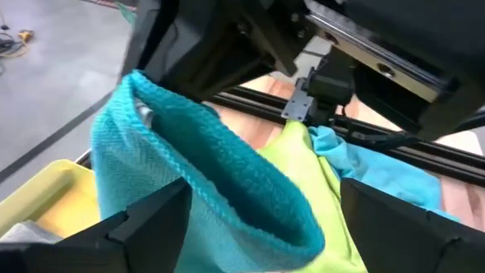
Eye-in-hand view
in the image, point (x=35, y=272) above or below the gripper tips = below
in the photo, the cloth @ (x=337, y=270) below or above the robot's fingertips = below
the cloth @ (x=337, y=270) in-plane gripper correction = right 126mm; down 247mm
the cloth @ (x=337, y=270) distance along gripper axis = 198mm
